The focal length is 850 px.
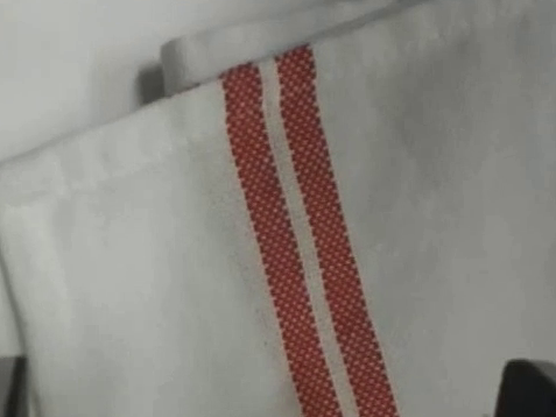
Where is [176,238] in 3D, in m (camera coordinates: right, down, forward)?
(-0.024, 0.007, 0.206)

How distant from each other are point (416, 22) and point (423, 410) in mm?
97

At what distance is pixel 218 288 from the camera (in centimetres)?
20.9

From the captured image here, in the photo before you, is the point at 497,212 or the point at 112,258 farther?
the point at 497,212

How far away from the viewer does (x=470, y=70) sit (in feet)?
0.76

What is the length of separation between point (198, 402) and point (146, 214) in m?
0.05

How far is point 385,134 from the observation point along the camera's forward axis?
22.5cm

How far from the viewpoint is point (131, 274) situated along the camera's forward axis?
201mm

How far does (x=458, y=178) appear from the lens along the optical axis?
23.2cm

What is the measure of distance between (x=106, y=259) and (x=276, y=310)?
0.04 meters

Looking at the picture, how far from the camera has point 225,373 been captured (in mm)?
208

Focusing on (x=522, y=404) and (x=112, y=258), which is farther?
(x=112, y=258)

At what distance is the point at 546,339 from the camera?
0.24 meters

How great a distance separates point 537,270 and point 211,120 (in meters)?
0.10

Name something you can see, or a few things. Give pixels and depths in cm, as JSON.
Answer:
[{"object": "towel", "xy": [142, 292], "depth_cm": 20.1}]

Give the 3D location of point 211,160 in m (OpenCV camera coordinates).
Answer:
(-0.016, -0.012, 0.211)

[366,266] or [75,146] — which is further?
[366,266]

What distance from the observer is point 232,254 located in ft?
0.69
